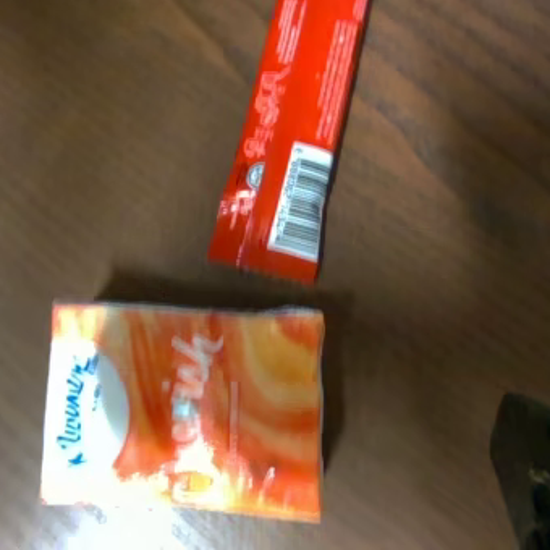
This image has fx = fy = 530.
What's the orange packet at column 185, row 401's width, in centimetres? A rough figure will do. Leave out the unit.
5
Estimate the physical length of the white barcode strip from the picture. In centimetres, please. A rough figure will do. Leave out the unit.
3
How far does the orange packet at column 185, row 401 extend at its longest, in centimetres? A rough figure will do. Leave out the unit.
7
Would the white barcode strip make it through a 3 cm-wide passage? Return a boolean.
true
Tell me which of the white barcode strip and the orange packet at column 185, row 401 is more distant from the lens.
white barcode strip
